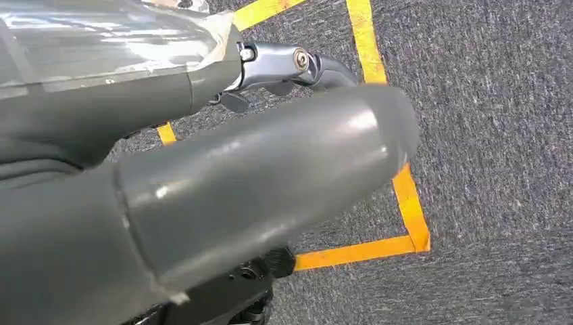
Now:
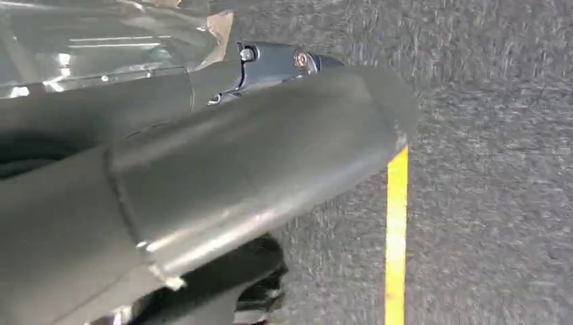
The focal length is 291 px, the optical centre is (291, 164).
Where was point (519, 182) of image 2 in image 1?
[542, 238]
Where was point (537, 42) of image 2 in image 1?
out of view
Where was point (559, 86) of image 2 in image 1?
out of view
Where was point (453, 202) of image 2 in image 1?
[468, 248]
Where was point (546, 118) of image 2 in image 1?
out of view
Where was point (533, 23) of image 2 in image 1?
out of view
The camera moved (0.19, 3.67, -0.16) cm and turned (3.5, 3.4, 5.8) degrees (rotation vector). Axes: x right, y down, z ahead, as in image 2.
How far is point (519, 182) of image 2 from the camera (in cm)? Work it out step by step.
Match in image 1: (542, 238)
Lens distortion: small
Without the rotation = (542, 238) rotated by (-3.5, -3.4, -5.8) degrees = (523, 229)
Parallax in y = 229 - 182 = 47 px
Pixels from centre = 229 - 164 = 65 px
Depth = (focal length × move down - pixels from centre × move ahead) / parallax = (291 × 3.67 - 65 × (-0.16)) / 47 = (1067.97 - (-10.4)) / 47 = 1078.37 / 47 = 22.9 cm
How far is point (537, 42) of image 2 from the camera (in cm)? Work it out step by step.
Match in image 1: out of view, so can't triangulate
Depth ≈ 20.3 cm
